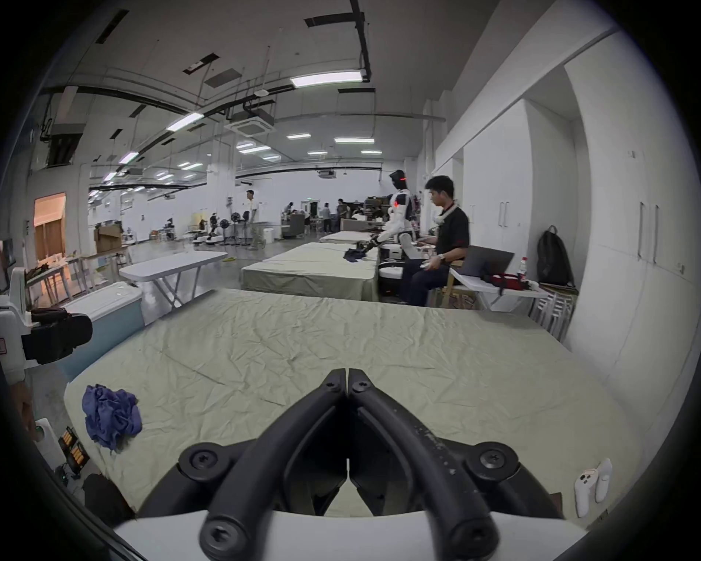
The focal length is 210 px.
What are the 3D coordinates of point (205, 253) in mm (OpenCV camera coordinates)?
(-946, -180, 1147)

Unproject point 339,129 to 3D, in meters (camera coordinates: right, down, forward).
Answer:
(-0.368, -5.261, 6.089)

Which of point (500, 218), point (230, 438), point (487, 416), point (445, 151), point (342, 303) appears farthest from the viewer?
point (445, 151)

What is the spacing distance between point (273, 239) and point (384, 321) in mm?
6544

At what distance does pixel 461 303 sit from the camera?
156.8cm

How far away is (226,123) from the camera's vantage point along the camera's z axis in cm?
351.8

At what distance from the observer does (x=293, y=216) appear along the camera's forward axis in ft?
22.894

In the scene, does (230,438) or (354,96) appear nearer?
(230,438)

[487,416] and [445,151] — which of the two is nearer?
[487,416]

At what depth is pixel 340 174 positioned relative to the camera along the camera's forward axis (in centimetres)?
697.5

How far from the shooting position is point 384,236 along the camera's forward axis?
7.459 feet

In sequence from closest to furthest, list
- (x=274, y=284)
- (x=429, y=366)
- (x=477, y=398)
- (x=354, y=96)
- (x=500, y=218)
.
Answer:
(x=477, y=398) → (x=429, y=366) → (x=274, y=284) → (x=500, y=218) → (x=354, y=96)

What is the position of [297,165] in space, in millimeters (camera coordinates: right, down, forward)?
(-2071, -4484, 7251)

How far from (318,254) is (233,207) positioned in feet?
20.442

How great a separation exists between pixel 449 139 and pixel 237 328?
485.1 cm

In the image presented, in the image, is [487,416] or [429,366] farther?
[429,366]

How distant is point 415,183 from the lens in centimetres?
692.2

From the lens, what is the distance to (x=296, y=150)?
6.879 metres

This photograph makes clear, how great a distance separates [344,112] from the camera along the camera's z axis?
16.193 ft

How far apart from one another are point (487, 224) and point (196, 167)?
380.97 inches

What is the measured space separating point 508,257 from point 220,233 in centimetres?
792.9

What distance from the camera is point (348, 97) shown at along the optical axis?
15.926 ft

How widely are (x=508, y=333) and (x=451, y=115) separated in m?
6.184
